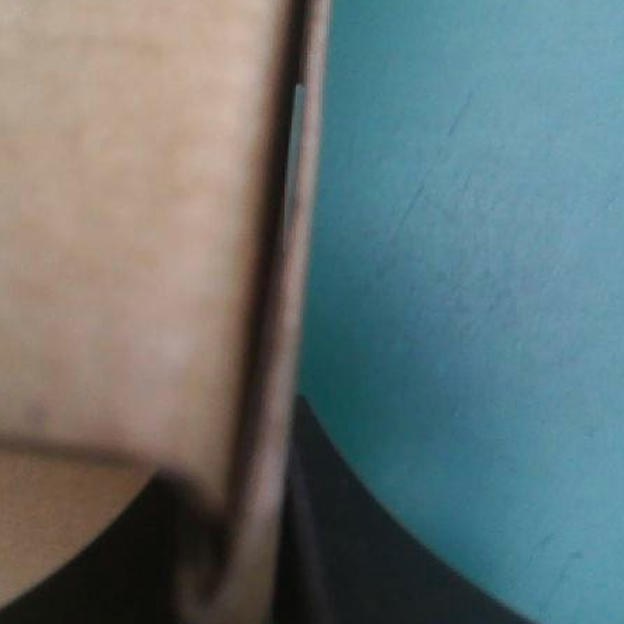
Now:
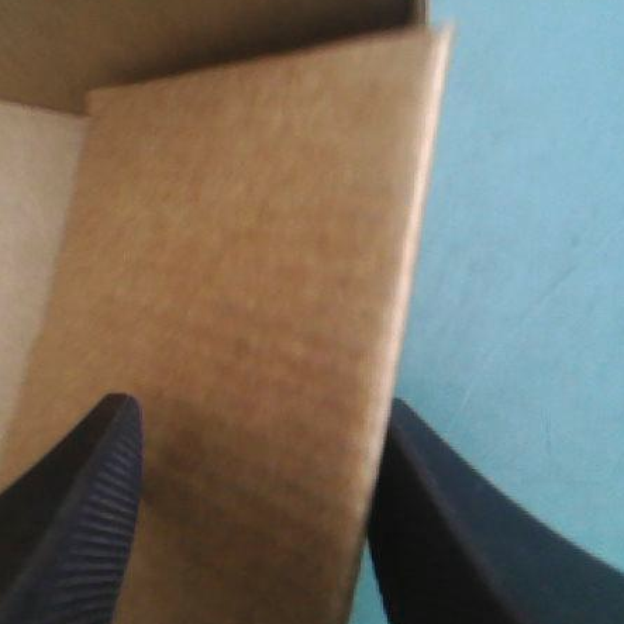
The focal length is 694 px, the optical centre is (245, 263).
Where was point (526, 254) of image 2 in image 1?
[593, 197]
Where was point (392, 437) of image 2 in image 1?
on the gripper
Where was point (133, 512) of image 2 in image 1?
on the gripper
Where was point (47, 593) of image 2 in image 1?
on the gripper
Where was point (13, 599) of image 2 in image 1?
on the gripper
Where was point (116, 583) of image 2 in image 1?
on the gripper
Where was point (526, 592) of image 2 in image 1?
on the gripper
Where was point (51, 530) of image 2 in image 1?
on the gripper
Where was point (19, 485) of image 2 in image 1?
on the gripper
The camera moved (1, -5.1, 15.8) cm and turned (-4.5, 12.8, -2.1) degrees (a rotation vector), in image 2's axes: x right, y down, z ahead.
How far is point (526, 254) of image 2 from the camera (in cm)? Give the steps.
Match in image 1: (593, 197)
Lens distortion: small
Corrected for the turn = (593, 197) rotated by (4.5, -12.8, 2.1) degrees = (421, 158)
Shift in x = 421 − 526 = -105 px
Pixels from centre = 421 − 245 = 176 px
Depth = (focal length × move right − pixels from centre × move ahead) ÷ shift = (694 × 1 − 176 × 15.8) ÷ (-105) = (694 − 2780.8) ÷ (-105) = -2086.8 ÷ (-105) = 19.9 cm
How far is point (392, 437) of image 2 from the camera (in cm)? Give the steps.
Match in image 1: it moves with the camera, so can't triangulate
Estimated depth ≈ 10.4 cm
